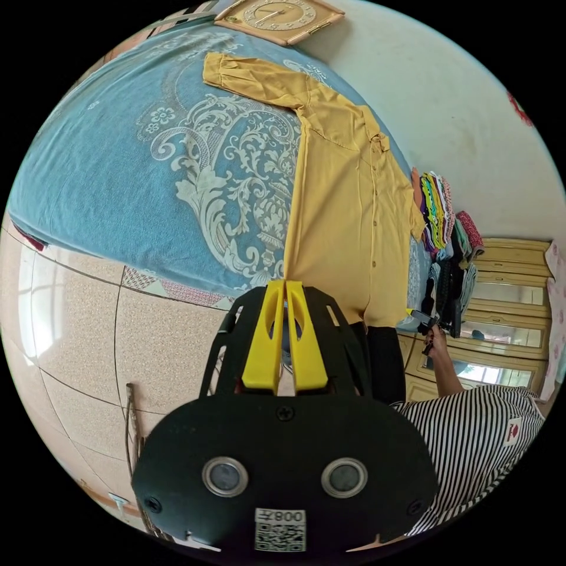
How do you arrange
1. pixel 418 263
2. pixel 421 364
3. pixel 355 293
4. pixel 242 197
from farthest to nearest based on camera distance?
pixel 421 364 > pixel 418 263 > pixel 355 293 > pixel 242 197

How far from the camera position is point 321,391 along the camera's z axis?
2.42 inches

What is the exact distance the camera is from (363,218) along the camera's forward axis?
17.84 inches

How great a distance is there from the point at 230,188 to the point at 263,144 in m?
0.152

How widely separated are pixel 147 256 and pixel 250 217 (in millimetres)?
191

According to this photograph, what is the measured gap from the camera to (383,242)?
540 millimetres

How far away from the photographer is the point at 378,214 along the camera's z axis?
51.6cm

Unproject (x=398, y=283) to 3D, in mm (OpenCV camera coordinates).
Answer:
(497, -19, 621)

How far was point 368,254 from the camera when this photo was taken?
1.535ft

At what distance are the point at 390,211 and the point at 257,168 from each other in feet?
2.006

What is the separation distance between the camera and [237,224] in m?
0.263

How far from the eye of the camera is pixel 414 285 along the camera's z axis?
0.864 meters

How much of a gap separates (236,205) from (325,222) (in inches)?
7.92

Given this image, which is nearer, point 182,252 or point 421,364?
point 182,252

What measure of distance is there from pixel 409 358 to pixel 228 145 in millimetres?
2640

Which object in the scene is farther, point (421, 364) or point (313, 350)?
point (421, 364)

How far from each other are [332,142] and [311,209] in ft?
0.902

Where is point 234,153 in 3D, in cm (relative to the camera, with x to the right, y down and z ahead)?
(-9.7, -26.2, 24.9)

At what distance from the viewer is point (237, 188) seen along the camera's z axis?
0.851ft

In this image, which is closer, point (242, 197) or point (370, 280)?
point (242, 197)

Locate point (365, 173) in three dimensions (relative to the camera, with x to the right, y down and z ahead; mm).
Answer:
(295, -418, 472)

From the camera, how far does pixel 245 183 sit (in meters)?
0.266

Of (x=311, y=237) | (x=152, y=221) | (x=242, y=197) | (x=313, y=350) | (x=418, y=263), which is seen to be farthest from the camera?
(x=418, y=263)
